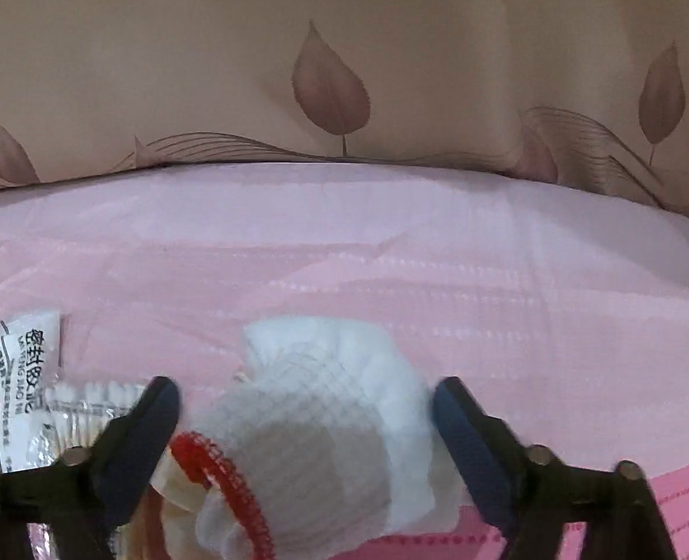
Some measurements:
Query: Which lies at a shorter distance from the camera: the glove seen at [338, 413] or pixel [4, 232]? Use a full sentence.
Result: Measured from the camera, the closer of the glove seen at [338, 413] and pixel [4, 232] is the glove seen at [338, 413].
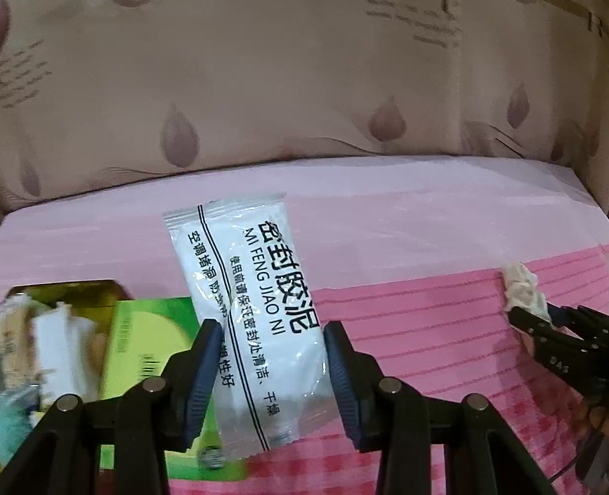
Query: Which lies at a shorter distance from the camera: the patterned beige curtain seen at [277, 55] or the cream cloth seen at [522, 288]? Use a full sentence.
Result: Measured from the camera, the closer of the patterned beige curtain seen at [277, 55] and the cream cloth seen at [522, 288] is the cream cloth.
